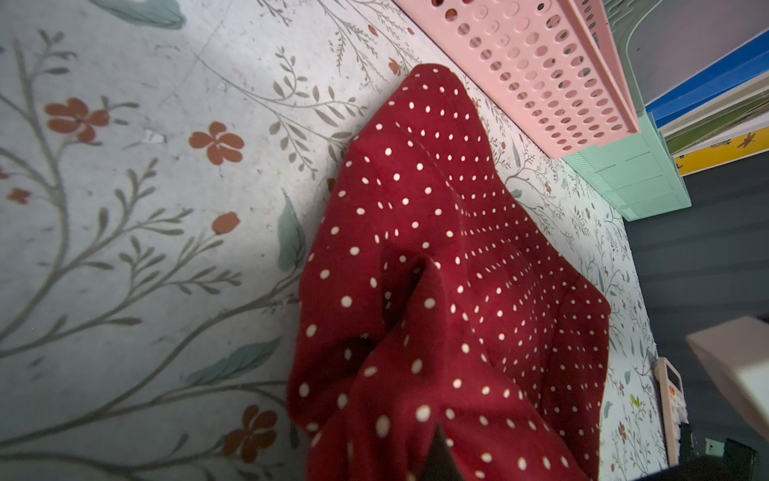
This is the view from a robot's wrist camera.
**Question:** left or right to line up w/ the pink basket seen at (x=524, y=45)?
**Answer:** Right

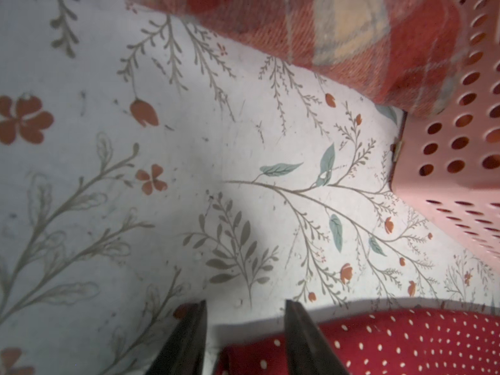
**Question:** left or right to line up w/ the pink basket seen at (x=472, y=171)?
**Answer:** Right

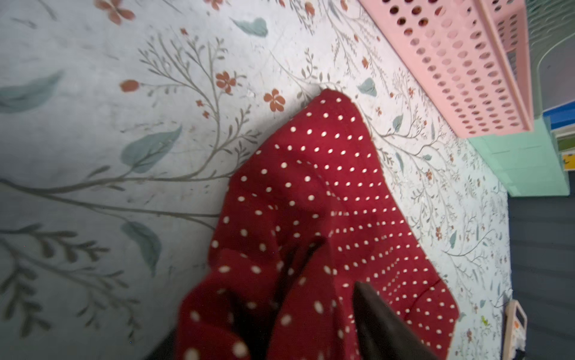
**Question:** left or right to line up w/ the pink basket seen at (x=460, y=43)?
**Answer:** Right

